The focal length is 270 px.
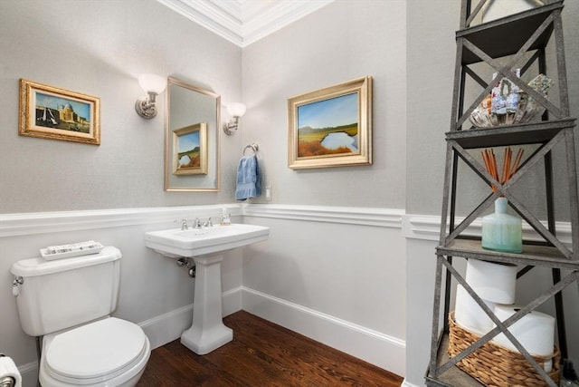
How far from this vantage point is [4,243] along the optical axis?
139 cm

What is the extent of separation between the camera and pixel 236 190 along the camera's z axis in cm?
248

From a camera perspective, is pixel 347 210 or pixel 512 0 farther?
pixel 347 210

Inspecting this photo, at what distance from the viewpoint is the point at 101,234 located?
172 cm

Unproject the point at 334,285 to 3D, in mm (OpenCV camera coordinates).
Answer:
(333, 685, 2023)

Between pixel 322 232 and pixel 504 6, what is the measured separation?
1565 millimetres

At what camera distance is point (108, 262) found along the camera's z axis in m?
1.53

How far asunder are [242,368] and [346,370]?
676 mm

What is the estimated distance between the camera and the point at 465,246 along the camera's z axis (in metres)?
0.95

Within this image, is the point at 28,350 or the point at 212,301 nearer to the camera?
the point at 28,350

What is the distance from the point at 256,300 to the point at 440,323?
5.38 ft

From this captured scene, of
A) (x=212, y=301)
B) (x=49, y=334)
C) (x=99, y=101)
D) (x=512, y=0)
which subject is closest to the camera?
(x=512, y=0)

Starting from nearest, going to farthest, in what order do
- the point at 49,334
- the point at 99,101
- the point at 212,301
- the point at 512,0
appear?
the point at 512,0, the point at 49,334, the point at 99,101, the point at 212,301

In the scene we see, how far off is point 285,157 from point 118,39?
141cm

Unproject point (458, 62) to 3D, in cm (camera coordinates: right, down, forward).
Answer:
(59, -46, 96)

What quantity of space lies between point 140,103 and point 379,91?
5.37 feet

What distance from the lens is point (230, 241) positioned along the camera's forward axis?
5.97 feet

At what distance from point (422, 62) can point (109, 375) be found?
1909mm

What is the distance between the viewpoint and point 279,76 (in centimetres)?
237

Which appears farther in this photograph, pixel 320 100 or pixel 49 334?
pixel 320 100

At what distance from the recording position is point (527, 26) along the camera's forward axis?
917mm

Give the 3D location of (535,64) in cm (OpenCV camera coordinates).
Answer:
(98, -51, 109)

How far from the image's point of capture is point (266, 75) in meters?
2.46
